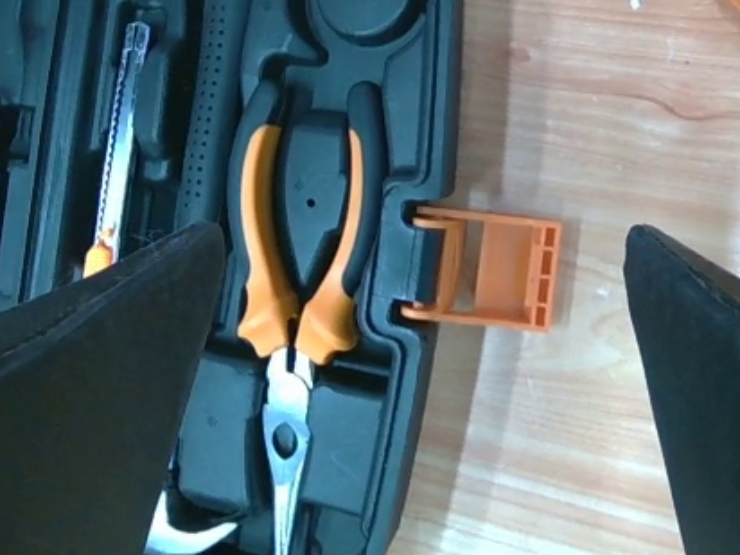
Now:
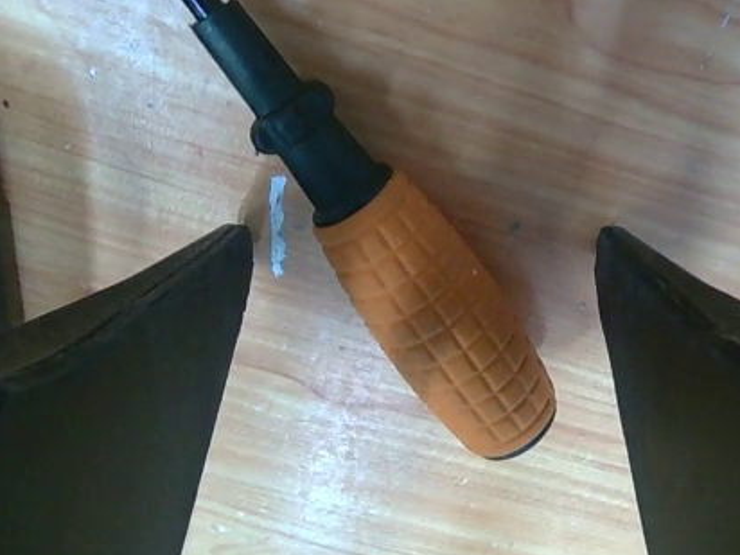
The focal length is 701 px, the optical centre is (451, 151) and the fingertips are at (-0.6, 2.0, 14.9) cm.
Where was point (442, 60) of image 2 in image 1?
out of view
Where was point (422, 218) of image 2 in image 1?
out of view
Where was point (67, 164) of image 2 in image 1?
out of view
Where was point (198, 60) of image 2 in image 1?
out of view
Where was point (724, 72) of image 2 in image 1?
out of view
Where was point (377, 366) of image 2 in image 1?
[716, 74]
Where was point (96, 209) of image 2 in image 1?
out of view
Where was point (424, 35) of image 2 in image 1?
out of view
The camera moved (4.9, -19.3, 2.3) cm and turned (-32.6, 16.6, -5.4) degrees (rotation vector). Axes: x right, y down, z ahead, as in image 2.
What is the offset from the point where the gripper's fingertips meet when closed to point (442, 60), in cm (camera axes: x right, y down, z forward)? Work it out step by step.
Same point in image 1: out of view, so can't triangulate
Depth by eye: about 13.2 cm
Right of the camera = (x - centre x) * depth / focal length = (442 - 451) * 13.2 / 701 = -0.2 cm
Down from the camera = (y - centre y) * depth / focal length = (60 - 151) * 13.2 / 701 = -1.7 cm
From the fingertips = (right, down, depth) - fingertips = (-0.2, -1.7, 13.2) - (-0.6, 2.0, 14.9) = (0.4, -3.7, -1.7) cm
Would the fingertips close on that exact spot? no
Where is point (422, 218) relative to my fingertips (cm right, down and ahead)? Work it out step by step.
Same point in image 1: out of view, so can't triangulate
Depth by eye: about 13.0 cm
Right of the camera = (x - centre x) * depth / focal length = (422 - 451) * 13.0 / 701 = -0.5 cm
Down from the camera = (y - centre y) * depth / focal length = (218 - 151) * 13.0 / 701 = 1.2 cm
From the fingertips = (right, down, depth) - fingertips = (-0.5, 1.2, 13.0) - (-0.6, 2.0, 14.9) = (0.1, -0.8, -1.9) cm
Would the fingertips close on that exact spot? no
